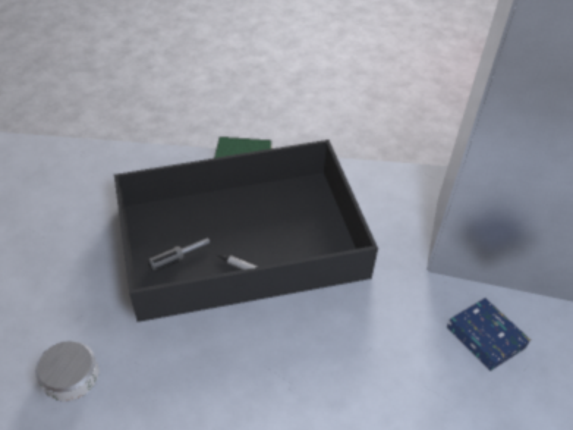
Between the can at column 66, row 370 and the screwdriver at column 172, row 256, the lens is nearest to the can.
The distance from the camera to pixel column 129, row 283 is 93 centimetres.
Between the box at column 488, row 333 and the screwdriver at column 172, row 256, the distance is 50 centimetres.
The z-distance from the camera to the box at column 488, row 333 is 95 centimetres.
